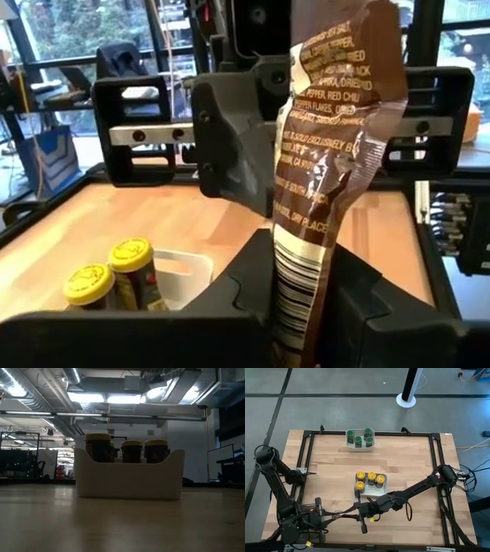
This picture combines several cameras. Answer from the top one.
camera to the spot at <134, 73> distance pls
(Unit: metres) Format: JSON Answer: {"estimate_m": 3.3}
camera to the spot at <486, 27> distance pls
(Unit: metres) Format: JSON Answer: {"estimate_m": 3.0}
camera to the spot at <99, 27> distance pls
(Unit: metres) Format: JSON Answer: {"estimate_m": 3.5}
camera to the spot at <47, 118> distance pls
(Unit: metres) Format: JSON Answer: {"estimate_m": 2.9}
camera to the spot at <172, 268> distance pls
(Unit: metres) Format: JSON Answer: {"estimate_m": 0.5}
